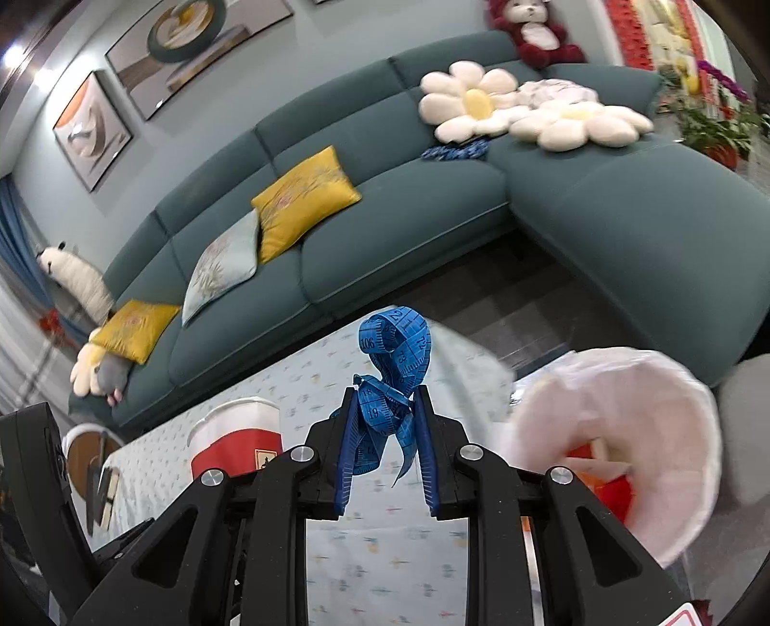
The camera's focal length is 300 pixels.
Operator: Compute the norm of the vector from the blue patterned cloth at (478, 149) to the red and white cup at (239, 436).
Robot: 1094 mm
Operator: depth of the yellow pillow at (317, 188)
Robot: 961 mm
